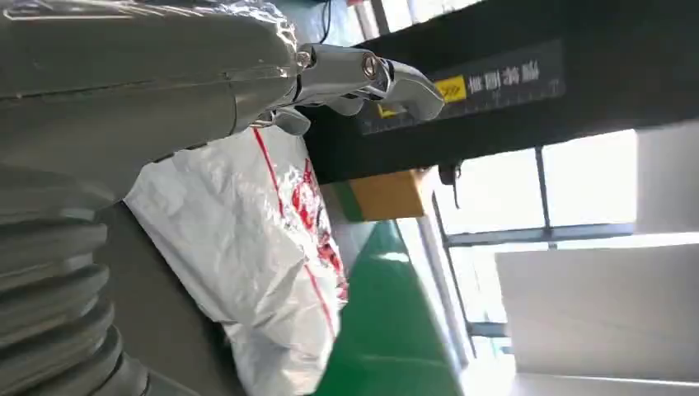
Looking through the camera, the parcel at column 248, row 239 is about 25.9 cm away.
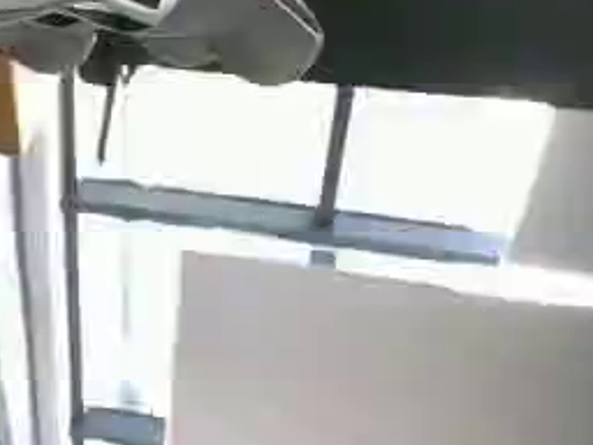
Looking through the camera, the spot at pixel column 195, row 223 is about 254.0 cm away.
